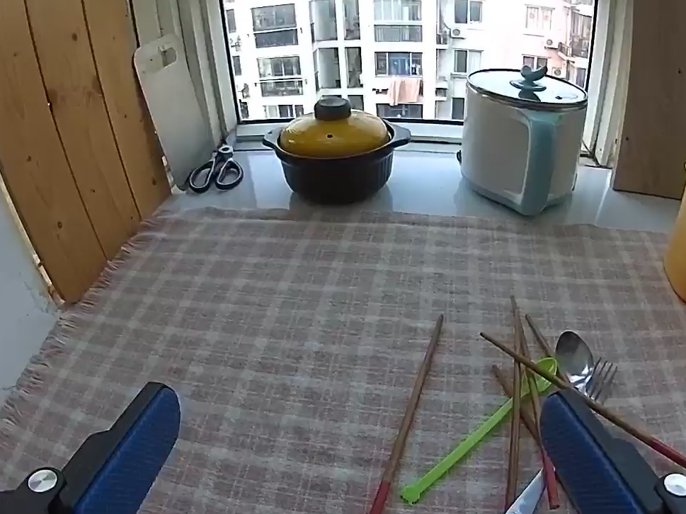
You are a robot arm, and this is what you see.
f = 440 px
(1) Find the distance between the yellow lid at pixel (336, 130) and the checked pink cloth at pixel (289, 328).
Solution: around 267 mm
(2) What depth would a depth sensor at the camera report for the checked pink cloth?
Solution: around 406 mm
(3) Across, is the yellow lid at pixel (336, 130) bigger than 300 mm?
Solution: nope
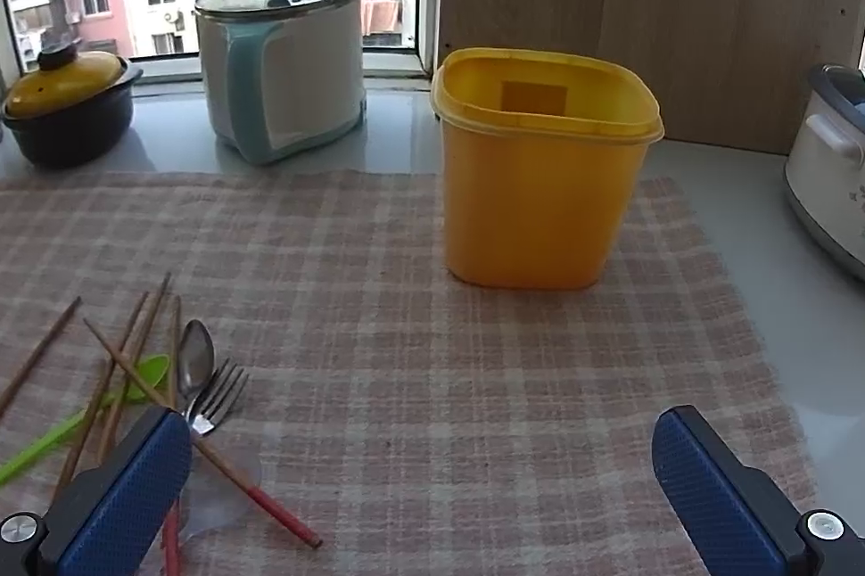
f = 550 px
(4) Find the distance between the yellow container at pixel (545, 134) and the green plastic spoon at pixel (153, 367).
Solution: around 280 mm
(5) What depth would a depth sensor at the camera report for the yellow container?
Solution: around 297 mm
(6) Across, is the yellow container bigger than 50 mm?
Solution: yep
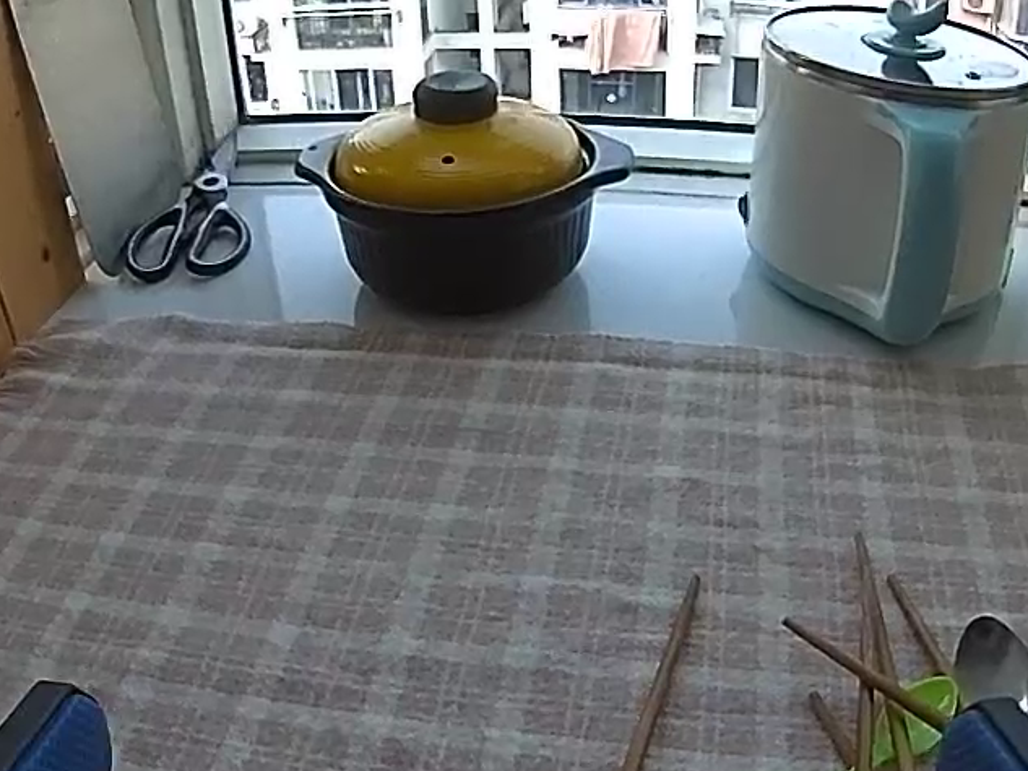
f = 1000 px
(7) Find the distance between the yellow lid at pixel (470, 148) and the checked pink cloth at pixel (361, 588).
Solution: around 259 mm
(8) What depth would a depth sensor at the camera report for the yellow lid at pixel (470, 148)?
Solution: around 542 mm
